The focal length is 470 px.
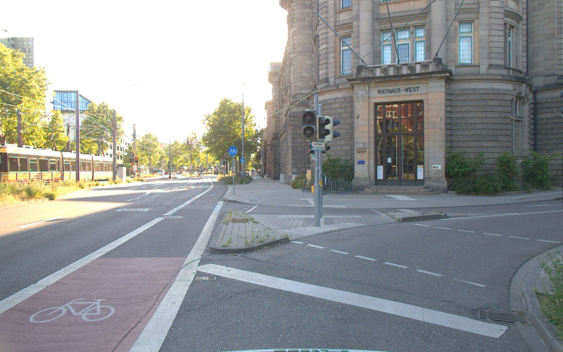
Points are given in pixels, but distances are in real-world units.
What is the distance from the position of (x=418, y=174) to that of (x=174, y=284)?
2513cm

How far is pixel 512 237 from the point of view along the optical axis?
1121 cm

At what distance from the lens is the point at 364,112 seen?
3007cm

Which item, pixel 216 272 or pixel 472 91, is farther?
pixel 472 91

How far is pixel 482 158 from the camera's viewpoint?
1153 inches

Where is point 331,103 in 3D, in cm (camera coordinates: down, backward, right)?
(-459, -3284, 316)

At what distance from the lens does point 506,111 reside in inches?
1165

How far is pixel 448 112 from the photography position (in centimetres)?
2913

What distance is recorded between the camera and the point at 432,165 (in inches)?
1122

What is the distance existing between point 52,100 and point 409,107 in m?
57.7

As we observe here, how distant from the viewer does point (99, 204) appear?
21649mm

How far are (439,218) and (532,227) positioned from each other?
2.77 metres

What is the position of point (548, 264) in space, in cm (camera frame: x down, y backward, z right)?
(104, -563, 312)

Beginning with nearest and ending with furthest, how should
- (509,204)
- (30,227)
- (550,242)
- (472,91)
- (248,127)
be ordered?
(550,242) < (30,227) < (509,204) < (472,91) < (248,127)

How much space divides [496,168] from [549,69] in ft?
30.4

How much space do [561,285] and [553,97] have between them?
105 ft

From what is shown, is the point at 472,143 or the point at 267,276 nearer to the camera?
the point at 267,276

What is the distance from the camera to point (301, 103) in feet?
130

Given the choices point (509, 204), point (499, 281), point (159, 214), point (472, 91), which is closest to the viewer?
point (499, 281)

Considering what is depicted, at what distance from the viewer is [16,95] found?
61.9m

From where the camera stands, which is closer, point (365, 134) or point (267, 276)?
point (267, 276)

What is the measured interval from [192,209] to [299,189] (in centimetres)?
1511

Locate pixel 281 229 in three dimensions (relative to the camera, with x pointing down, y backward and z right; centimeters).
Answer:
(140, -1227, -12)
